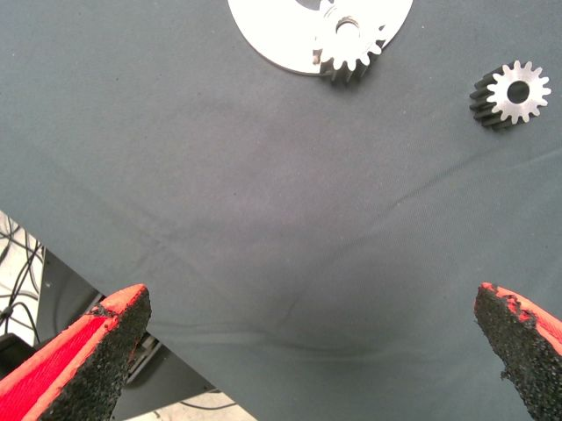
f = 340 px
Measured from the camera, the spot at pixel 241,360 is 27.1 centimeters away.
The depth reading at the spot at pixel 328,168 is 25.6 centimeters.
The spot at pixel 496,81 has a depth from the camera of 22.3 centimeters.
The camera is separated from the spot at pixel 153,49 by 25.0 centimeters.
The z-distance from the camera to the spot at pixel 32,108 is 25.2 centimeters.
